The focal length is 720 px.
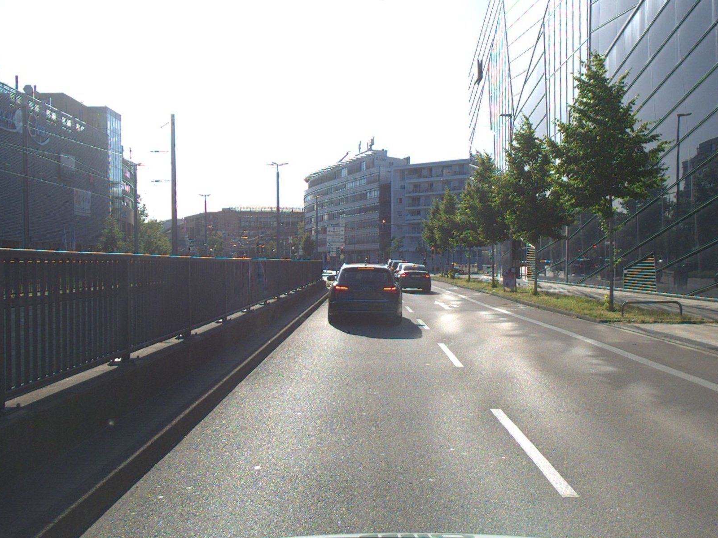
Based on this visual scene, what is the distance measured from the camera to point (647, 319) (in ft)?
52.3

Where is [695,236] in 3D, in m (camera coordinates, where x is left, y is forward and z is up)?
(-12.06, 25.66, 1.12)

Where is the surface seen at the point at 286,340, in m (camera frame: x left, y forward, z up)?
(1.28, 12.87, -1.20)

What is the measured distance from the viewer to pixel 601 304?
21.6 m

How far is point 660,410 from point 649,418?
17.6 inches

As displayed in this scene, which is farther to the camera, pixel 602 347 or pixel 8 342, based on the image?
pixel 602 347

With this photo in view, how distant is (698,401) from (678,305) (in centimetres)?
1347

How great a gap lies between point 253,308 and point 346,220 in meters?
65.3

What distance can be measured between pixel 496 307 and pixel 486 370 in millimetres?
12922

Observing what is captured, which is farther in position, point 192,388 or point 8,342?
point 192,388

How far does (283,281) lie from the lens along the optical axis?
2028 cm

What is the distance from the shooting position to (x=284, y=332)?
1379cm

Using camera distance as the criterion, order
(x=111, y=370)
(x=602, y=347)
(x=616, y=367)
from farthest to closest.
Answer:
(x=602, y=347)
(x=616, y=367)
(x=111, y=370)

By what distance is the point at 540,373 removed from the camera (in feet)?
30.8

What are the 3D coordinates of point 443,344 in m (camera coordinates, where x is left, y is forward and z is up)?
(-1.46, 12.50, -1.24)

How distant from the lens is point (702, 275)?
81.8ft

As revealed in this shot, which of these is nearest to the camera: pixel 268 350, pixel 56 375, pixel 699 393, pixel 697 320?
pixel 56 375

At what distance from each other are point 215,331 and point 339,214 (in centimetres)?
6923

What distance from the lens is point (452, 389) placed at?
832cm

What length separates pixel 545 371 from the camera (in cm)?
958

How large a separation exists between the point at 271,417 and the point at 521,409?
2500mm

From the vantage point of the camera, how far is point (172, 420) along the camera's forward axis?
19.6 ft
